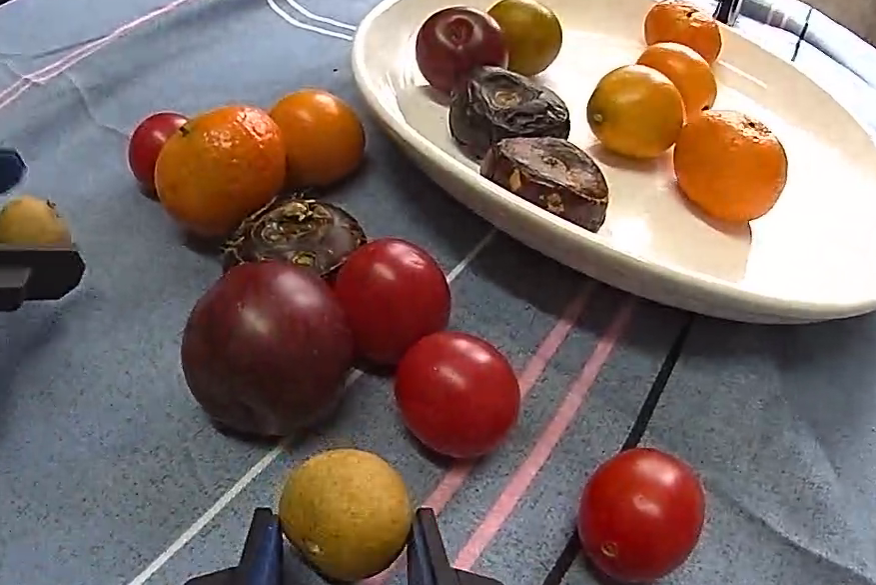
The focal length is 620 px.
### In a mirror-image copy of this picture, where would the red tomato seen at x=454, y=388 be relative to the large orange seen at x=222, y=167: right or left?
left

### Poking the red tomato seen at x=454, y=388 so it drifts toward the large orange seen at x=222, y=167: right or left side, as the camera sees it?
right

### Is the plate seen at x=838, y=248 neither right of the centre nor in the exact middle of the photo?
no

